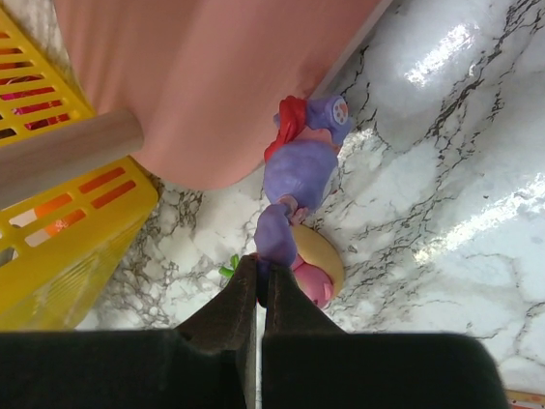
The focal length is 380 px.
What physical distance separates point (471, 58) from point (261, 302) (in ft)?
0.447

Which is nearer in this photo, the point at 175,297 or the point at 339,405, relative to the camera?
the point at 339,405

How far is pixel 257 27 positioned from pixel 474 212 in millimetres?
137

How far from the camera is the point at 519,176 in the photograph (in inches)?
6.55

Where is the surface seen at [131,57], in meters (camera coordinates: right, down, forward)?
(-0.084, -0.087, 0.229)

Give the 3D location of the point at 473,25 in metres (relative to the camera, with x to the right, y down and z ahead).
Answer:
(0.081, -0.072, 0.152)

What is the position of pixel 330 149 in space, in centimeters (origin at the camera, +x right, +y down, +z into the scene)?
(2.4, -2.2, 15.5)

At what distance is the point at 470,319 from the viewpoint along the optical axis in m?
0.214

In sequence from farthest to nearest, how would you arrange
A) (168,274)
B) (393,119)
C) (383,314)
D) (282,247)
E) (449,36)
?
(168,274) > (383,314) > (393,119) > (449,36) > (282,247)

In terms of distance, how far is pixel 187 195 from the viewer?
0.310 meters

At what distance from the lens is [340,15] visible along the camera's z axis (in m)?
0.151

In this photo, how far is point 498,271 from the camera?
19.2cm

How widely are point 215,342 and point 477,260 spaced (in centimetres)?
17.2

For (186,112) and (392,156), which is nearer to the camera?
(392,156)

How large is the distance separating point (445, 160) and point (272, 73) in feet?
0.305

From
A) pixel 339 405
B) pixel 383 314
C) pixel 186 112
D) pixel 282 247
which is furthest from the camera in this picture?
pixel 383 314

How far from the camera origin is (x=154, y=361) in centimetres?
3.2

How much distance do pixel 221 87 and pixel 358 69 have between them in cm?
7.1

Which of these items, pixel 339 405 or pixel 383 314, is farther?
pixel 383 314

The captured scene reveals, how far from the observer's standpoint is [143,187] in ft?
1.015

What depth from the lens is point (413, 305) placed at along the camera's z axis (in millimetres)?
232

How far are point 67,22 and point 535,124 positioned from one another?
0.270 m

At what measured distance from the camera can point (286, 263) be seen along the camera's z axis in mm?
134
